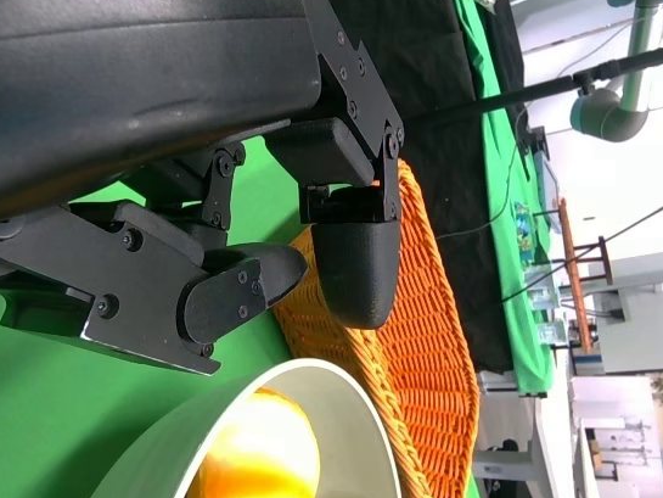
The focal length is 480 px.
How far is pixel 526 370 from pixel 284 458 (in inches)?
37.56

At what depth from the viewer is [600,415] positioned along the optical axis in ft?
23.604

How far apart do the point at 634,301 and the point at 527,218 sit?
0.619 m

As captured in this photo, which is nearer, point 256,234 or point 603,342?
point 256,234

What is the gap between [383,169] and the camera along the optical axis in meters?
0.135

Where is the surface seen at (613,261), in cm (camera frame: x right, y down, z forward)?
(93.9, 4.1, 157.9)

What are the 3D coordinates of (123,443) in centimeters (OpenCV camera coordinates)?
(-10.3, 9.7, 23.8)

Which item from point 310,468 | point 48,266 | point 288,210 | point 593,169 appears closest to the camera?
point 48,266

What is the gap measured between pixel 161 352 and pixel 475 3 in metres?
0.997

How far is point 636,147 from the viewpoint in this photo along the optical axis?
69.93 inches

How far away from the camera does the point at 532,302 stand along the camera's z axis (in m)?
1.027

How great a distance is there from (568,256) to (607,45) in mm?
891

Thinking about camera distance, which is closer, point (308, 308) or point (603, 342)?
point (308, 308)

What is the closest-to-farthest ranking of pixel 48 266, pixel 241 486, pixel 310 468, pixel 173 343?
pixel 48 266, pixel 173 343, pixel 241 486, pixel 310 468

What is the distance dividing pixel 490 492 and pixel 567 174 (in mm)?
1245

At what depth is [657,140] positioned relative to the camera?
5.717ft

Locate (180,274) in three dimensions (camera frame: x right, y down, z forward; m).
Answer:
(-0.030, 0.005, 0.095)

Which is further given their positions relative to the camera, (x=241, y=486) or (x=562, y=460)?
(x=562, y=460)

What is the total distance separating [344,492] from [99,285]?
0.938ft

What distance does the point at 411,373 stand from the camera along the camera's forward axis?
51.5 cm

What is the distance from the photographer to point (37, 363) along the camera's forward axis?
0.679 feet

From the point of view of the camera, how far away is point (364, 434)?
0.298m

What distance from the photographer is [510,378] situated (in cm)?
107.7
